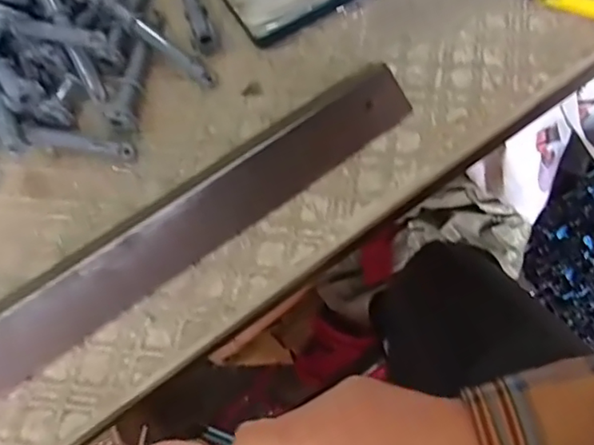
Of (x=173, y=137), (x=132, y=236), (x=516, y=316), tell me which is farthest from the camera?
(x=516, y=316)

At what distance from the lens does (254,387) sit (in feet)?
3.458

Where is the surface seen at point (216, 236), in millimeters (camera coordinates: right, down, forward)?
(-43, 7, 344)

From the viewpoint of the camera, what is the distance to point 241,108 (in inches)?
14.77

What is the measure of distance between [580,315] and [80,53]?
2.803 ft

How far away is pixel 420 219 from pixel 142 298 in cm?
68.2

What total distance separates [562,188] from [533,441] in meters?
0.696

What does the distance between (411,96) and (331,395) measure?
18.7cm

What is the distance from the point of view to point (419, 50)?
1.201ft

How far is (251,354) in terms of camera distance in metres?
1.063

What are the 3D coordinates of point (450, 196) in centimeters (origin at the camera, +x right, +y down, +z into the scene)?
(25.3, -4.4, 89.1)

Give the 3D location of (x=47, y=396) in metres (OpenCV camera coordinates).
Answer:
(-0.125, 0.089, 0.334)

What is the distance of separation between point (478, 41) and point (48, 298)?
297mm

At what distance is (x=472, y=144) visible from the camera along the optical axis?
1.097 feet

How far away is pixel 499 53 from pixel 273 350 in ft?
2.623

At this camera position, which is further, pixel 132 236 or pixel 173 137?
pixel 173 137

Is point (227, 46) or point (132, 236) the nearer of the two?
point (132, 236)

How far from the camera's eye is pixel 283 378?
1044 millimetres

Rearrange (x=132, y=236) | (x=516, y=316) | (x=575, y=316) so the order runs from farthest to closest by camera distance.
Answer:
(x=575, y=316)
(x=516, y=316)
(x=132, y=236)

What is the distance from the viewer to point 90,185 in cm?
37.6

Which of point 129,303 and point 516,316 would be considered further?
point 516,316

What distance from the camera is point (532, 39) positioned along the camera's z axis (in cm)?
35.2

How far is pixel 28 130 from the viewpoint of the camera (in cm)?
38.0
